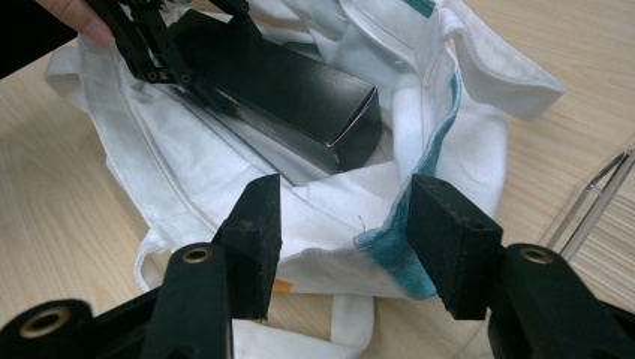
Given point (159, 51) and point (309, 262), the farther one from the lens is point (159, 51).
Given point (81, 151) and point (187, 222), the farther one from the lens is point (81, 151).
Given point (499, 195) and point (411, 69), the farther one from the lens is point (411, 69).
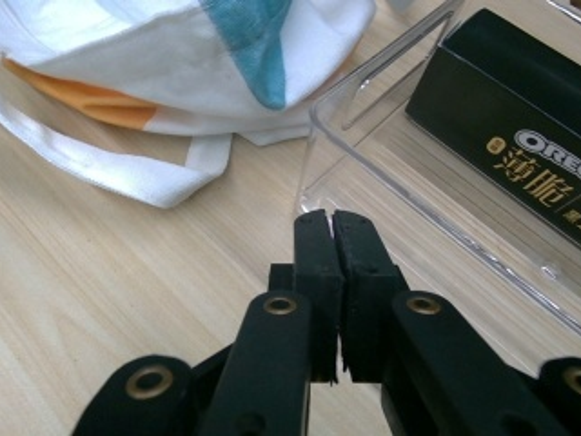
Given point (380, 304) and point (463, 59), the farther one from the lens is point (463, 59).
Given point (253, 131) and point (236, 395), the farther one from the lens is point (253, 131).
